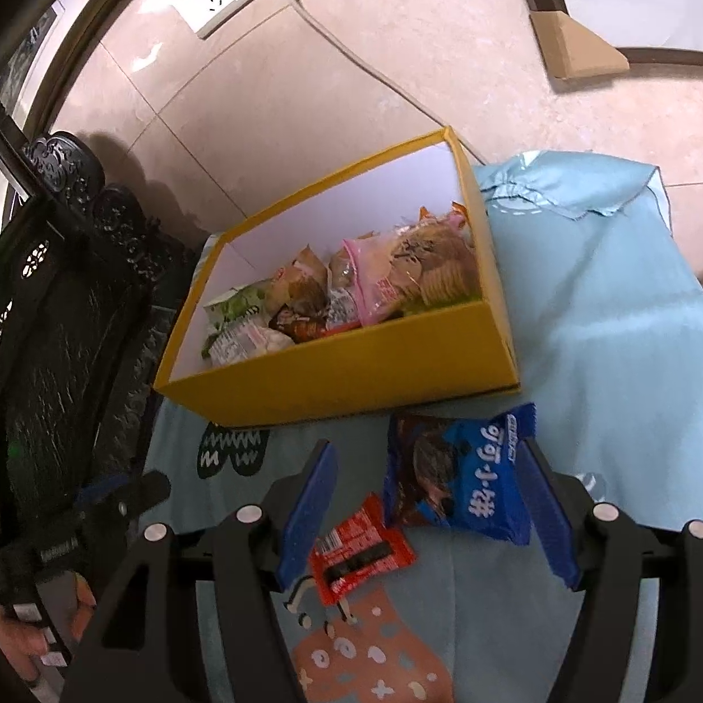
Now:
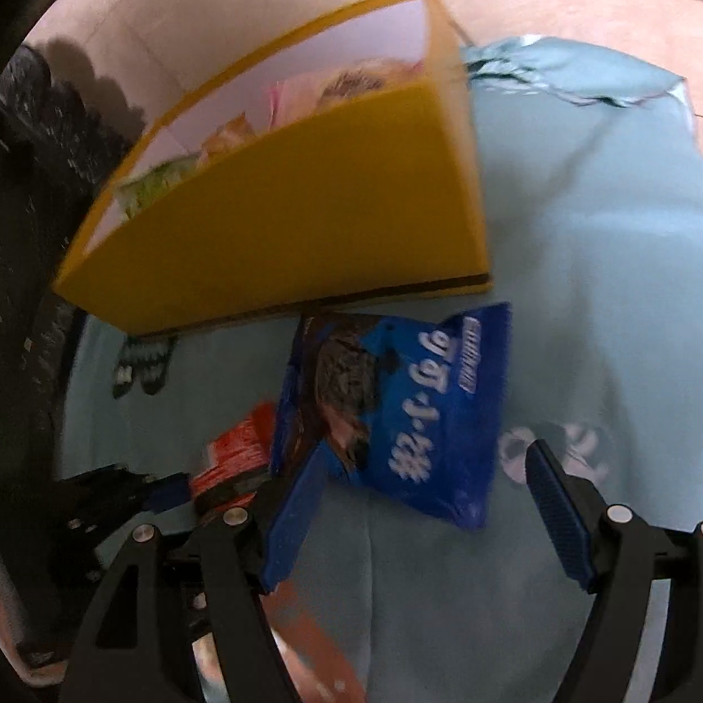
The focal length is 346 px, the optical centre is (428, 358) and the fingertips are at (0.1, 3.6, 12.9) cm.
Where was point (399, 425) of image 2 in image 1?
[473, 485]
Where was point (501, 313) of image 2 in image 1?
[529, 410]
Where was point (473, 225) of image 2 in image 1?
[508, 355]
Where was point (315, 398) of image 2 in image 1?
[415, 475]
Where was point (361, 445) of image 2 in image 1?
[448, 501]
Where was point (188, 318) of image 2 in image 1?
[284, 417]
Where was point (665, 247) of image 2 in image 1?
[642, 340]
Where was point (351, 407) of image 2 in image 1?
[439, 478]
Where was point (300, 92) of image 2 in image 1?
[373, 254]
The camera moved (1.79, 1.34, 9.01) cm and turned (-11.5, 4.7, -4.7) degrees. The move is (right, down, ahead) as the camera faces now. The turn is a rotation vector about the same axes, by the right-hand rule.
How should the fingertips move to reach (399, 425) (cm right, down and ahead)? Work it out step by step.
In image 1: (473, 485)
Lens distortion: too large to triangulate
Depth ≈ 13.8 cm
Right of the camera = (x − centre x) × depth ÷ focal length = (399 − 428) × 13.8 ÷ 346 = -1.2 cm
Down from the camera = (y − centre y) × depth ÷ focal length = (425 − 358) × 13.8 ÷ 346 = 2.7 cm
From the fingertips = (right, down, depth) − fingertips = (-1.2, 2.7, 13.8) − (0.1, 3.6, 12.9) = (-1.3, -0.9, 0.9) cm
Between the fingers? maybe
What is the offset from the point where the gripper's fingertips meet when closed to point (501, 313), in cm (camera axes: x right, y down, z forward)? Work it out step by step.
In image 1: (529, 410)
Lens distortion: too large to triangulate
Depth ≈ 14.9 cm
Right of the camera = (x − centre x) × depth ÷ focal length = (501 − 428) × 14.9 ÷ 346 = 3.1 cm
Down from the camera = (y − centre y) × depth ÷ focal length = (313 − 358) × 14.9 ÷ 346 = -1.9 cm
From the fingertips = (right, down, depth) − fingertips = (3.1, -1.9, 14.9) − (0.1, 3.6, 12.9) = (3.0, -5.5, 2.0) cm
Between the fingers? no
